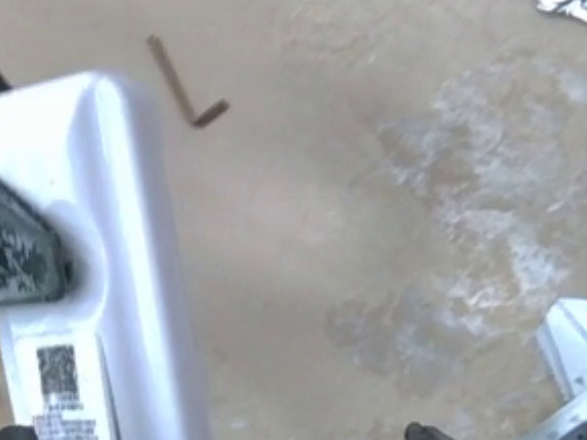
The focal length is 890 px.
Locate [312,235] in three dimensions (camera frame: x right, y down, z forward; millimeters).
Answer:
(8, 7, 397)

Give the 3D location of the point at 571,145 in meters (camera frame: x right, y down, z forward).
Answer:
(0.107, -0.028, 0.354)

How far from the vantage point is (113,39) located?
47.6cm

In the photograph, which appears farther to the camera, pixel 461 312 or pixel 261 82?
pixel 261 82

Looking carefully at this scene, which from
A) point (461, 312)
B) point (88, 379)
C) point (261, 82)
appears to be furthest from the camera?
point (261, 82)

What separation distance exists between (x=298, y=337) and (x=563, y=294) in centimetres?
11.3

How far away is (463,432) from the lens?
1.143 ft

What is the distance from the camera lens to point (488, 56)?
1.237ft

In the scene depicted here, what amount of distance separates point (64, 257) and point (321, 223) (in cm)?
22.2

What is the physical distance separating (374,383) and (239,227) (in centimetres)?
10.0

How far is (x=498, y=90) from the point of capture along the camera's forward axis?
372 mm

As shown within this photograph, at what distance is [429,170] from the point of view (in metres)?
0.38

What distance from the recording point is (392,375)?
36.7cm

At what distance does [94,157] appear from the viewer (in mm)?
186

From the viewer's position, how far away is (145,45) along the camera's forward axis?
1.526 ft

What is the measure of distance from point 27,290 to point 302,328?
0.22 m

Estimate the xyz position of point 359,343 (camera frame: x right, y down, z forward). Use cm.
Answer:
(2.7, 5.3, 37.6)

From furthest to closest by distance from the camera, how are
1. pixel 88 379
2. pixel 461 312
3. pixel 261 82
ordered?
pixel 261 82 > pixel 461 312 > pixel 88 379

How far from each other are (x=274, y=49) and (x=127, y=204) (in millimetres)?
254

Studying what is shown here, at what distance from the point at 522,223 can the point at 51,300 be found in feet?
0.73

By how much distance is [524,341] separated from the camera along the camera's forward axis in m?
0.35
